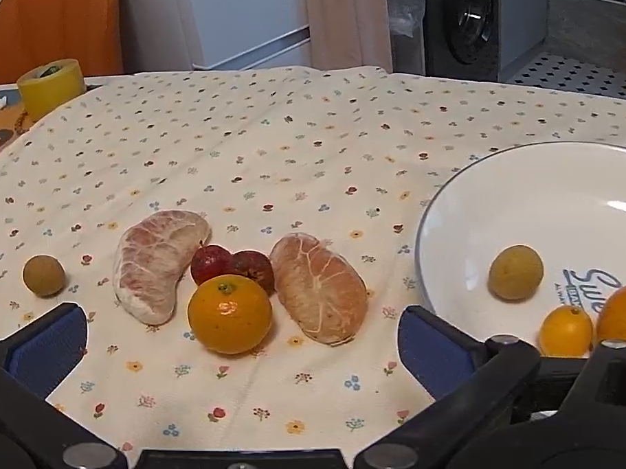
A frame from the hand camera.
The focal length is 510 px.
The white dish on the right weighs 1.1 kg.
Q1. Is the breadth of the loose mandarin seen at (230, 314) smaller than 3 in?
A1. Yes.

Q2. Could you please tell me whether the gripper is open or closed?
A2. It is open

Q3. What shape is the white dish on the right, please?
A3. Round

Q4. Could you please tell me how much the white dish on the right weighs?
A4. The white dish on the right weighs 1.1 kg.

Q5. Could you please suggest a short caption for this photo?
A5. Assorted fruit on a floral tablecloth

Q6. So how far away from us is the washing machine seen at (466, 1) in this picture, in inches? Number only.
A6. 64.3

